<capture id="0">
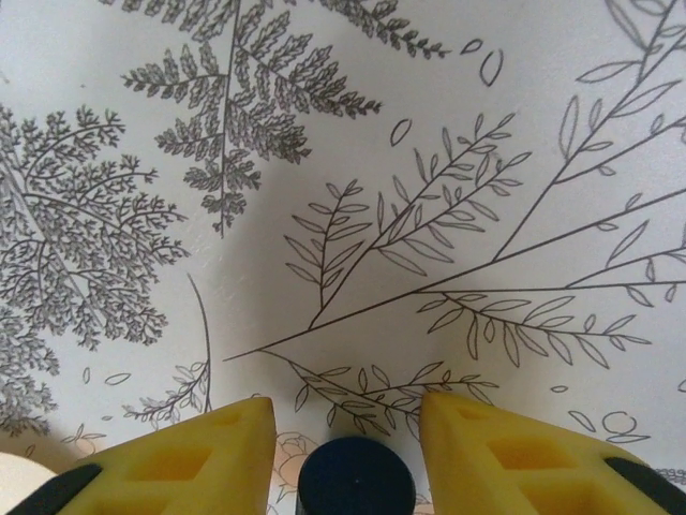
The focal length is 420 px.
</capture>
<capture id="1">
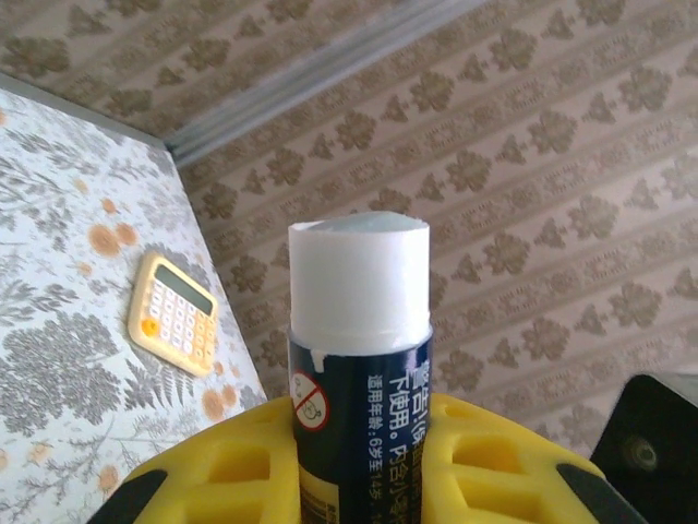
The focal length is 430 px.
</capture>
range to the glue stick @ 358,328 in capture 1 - 6.3 centimeters
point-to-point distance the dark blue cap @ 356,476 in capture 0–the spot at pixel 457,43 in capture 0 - 8.3 centimeters
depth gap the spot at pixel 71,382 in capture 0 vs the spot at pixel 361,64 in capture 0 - 4.5 centimeters
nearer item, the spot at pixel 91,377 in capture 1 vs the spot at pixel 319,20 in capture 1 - The spot at pixel 91,377 in capture 1
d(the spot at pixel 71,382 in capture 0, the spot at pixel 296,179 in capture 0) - 8.9 centimeters
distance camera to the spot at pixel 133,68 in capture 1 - 55.0 centimeters
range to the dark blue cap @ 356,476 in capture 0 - 8.7 centimeters
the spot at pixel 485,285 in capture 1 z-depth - 66.2 centimeters
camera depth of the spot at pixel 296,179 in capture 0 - 7.8 centimeters
